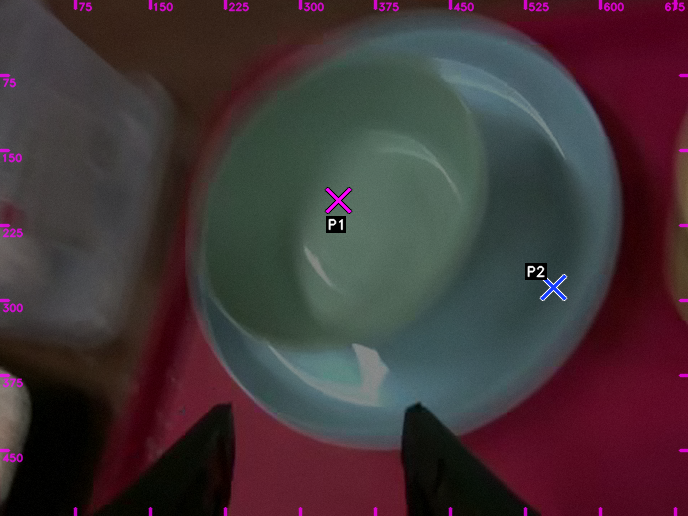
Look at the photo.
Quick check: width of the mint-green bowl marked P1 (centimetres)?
Looks like 12.5 cm.

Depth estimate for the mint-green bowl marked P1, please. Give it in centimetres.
Estimated at 22.5 cm.

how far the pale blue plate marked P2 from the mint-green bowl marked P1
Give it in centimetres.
10.3 cm

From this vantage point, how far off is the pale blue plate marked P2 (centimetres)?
16.0 cm, roughly.

